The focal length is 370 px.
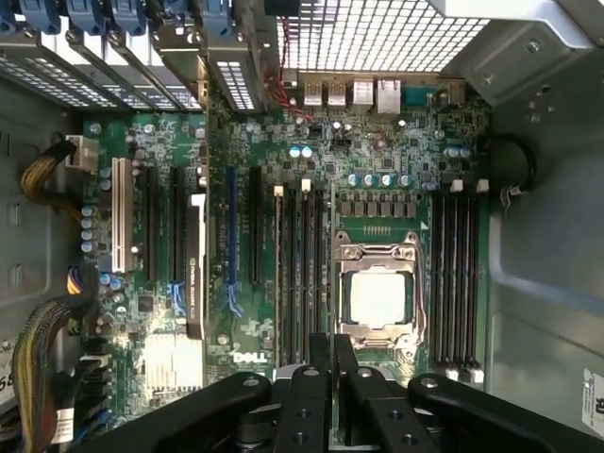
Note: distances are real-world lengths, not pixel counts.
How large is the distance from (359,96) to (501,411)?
0.227m

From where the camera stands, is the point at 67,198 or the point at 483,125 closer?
the point at 67,198

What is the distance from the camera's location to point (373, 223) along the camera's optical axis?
0.296 metres

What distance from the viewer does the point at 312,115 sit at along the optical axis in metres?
0.292

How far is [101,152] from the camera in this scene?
0.948ft

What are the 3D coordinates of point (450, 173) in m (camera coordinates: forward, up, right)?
(0.294, 0.046, 0.119)

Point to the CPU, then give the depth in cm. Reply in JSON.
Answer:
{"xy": [377, 297], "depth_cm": 29.0}

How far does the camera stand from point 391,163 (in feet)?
0.966

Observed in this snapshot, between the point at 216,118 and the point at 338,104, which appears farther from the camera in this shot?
the point at 338,104

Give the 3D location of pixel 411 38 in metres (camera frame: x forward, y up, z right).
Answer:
(0.208, 0.109, 0.063)

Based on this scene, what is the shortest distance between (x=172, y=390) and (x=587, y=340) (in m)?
0.281

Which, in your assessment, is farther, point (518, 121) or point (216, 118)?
point (518, 121)

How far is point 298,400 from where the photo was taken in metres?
0.090

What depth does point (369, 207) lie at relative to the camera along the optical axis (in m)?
0.288

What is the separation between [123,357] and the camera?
293 mm

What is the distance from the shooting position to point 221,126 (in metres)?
0.247

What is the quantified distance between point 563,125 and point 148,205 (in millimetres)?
282

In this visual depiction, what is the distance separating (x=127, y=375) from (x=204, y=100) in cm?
22.1
